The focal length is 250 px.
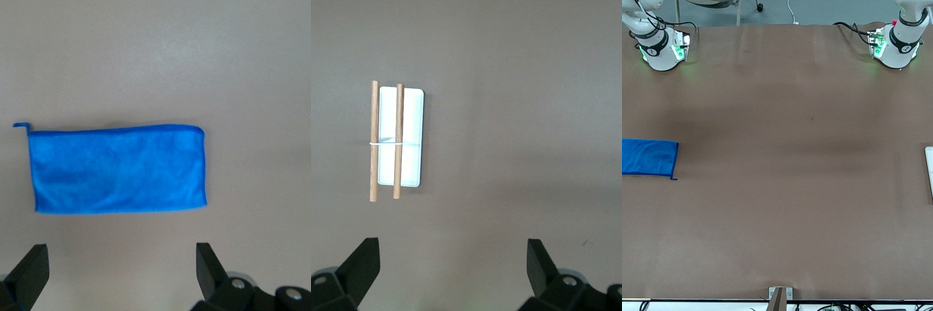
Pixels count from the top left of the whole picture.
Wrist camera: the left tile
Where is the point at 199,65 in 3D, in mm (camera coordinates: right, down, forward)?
(67, -137, 387)

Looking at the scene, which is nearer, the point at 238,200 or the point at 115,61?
the point at 115,61

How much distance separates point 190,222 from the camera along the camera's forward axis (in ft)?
1.492

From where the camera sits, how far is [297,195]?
454 millimetres

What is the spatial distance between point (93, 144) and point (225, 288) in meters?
0.338

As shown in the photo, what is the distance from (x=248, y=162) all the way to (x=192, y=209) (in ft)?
0.412

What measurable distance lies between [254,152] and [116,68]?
26.1cm

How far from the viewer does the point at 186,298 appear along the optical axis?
0.498 metres

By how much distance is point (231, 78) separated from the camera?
0.395 meters

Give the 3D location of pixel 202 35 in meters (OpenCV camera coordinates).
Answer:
(0.070, -0.177, 0.376)

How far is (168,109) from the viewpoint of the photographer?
0.401m

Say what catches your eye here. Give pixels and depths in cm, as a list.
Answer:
- towel (117, 169): 42.1 cm

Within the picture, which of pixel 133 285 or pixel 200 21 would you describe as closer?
pixel 200 21

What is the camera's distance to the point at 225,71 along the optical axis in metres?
0.391

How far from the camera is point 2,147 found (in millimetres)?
398

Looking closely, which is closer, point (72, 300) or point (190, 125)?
point (190, 125)

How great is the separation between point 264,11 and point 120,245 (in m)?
0.445

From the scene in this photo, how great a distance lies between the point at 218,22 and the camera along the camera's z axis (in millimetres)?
373
